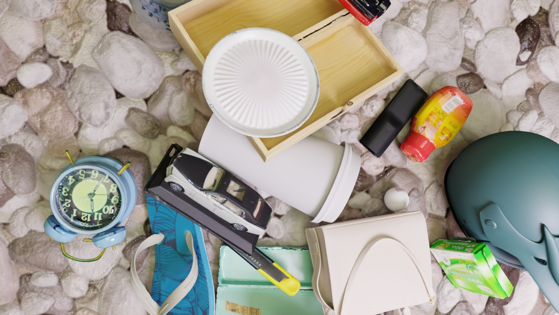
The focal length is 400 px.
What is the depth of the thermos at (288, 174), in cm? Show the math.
Opposite edges: (207, 122), (351, 194)
Real size across the view ≈ 24.2 cm
Apparent size = sqrt((351 - 207)^2 + (194 - 122)^2) = 161 px
Depth = focal length * real size / apparent size = 400 * 24.2 / 161 = 60.1 cm
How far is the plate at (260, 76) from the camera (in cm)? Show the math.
Opposite edges: (201, 82), (319, 82)
Real size across the view ≈ 15.6 cm
Apparent size = 319 - 201 = 118 px
Depth = focal length * real size / apparent size = 400 * 15.6 / 118 = 52.9 cm
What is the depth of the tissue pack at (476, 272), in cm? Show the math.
Opposite edges: (430, 245), (511, 294)
Real size across the view ≈ 15.6 cm
Apparent size = sqrt((511 - 430)^2 + (294 - 245)^2) = 95 px
Depth = focal length * real size / apparent size = 400 * 15.6 / 95 = 65.7 cm
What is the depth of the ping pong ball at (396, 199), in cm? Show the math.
Opposite edges: (383, 199), (409, 199)
Real size across the view ≈ 4.4 cm
Apparent size = 409 - 383 = 26 px
Depth = focal length * real size / apparent size = 400 * 4.4 / 26 = 67.7 cm
